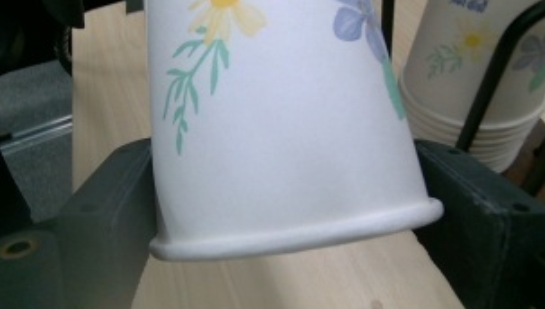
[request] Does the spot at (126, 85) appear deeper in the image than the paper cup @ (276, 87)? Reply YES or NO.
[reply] YES.
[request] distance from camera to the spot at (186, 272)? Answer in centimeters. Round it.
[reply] 22 centimeters.
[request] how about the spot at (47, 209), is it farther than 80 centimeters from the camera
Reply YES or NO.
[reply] YES.
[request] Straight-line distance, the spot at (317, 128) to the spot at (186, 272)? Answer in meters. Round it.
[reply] 0.18 meters.
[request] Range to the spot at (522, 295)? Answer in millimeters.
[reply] 71 millimeters.
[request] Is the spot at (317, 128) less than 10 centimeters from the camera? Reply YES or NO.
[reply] YES.
